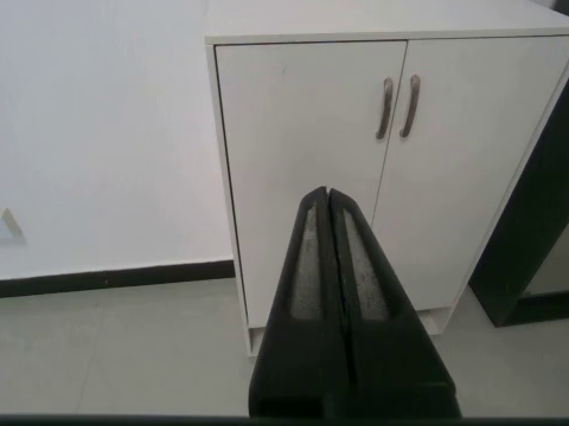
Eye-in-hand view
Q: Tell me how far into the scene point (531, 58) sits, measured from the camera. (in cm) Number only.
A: 59.4
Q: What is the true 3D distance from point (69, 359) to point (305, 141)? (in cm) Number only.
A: 93.8
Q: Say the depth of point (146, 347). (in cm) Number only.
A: 110.9
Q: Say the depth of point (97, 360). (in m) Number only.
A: 1.082
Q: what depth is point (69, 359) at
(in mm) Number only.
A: 1085
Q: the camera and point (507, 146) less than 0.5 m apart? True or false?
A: false
